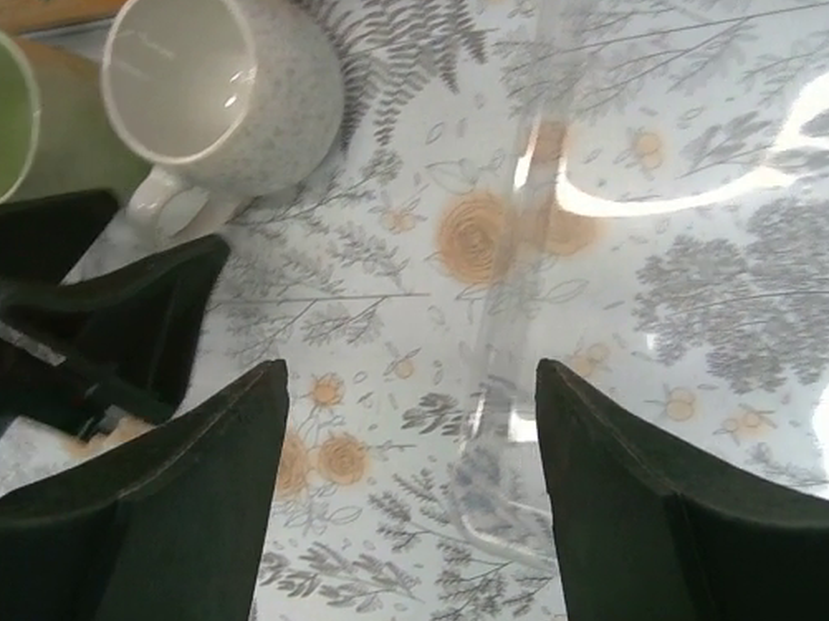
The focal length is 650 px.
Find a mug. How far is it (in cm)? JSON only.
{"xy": [219, 77], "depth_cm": 32.9}
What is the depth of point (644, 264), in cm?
29.4
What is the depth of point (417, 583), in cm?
34.5
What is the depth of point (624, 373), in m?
0.301
